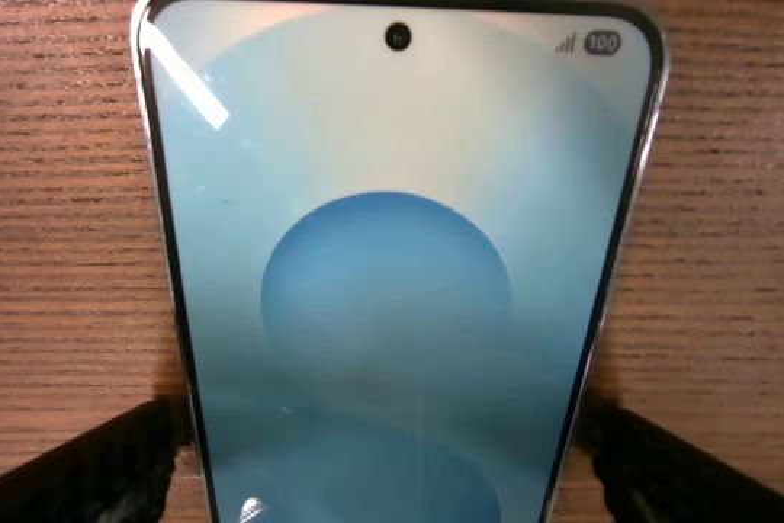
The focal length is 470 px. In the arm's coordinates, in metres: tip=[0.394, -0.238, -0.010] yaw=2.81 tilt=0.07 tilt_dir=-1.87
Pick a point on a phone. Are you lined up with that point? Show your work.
Phone: at (398, 143)
Spot straight below the gripper: (386, 429)
Offset right in the image ~ 0.001 m
Offset up in the image ~ 0.058 m
Image right, in the arm's axes = (cos(yaw), sin(yaw)) = (cos(2.81), sin(2.81)) = (-0.946, 0.326)
Image up, in the arm's axes = (-sin(yaw), cos(yaw)) = (-0.326, -0.946)
Move = offset right * image right + offset up * image up = 0.001 * (-0.946, 0.326) + 0.058 * (-0.326, -0.946) = (-0.020, -0.055) m
New position = tip + move = (0.394, -0.238) + (-0.020, -0.055) = (0.374, -0.293) m
Distance to move = sqrt((-0.020)**2 + (-0.055)**2) = 0.059 m
Lined up (within 0.02 m)? 0.059 >= 0.02, so no
